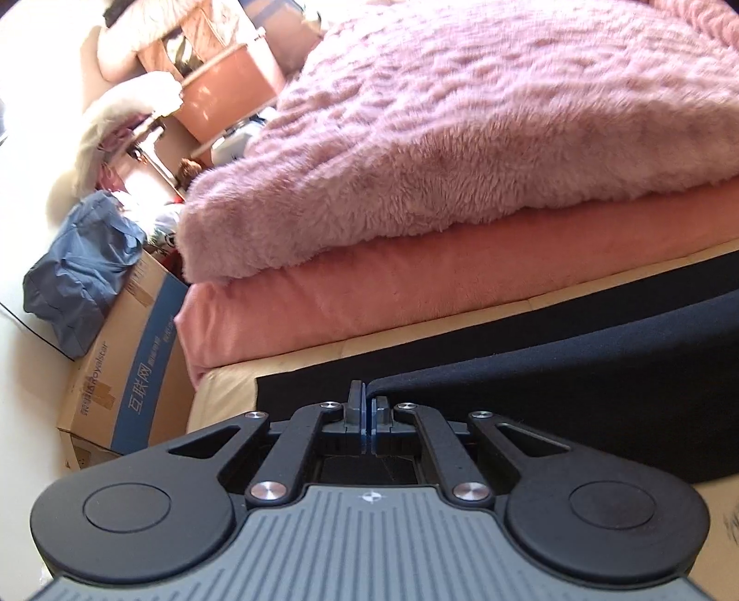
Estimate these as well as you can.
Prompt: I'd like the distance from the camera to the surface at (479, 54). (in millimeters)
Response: Roughly 449 millimeters.

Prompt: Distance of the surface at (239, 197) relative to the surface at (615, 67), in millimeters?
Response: Roughly 457 millimeters.

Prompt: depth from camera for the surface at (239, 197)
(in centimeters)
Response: Roughly 32.5 centimeters.

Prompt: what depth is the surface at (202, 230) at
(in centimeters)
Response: Roughly 35.4 centimeters.

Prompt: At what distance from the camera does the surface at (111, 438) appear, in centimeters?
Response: Roughly 70.8 centimeters.

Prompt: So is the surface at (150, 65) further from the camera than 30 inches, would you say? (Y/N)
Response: Y.

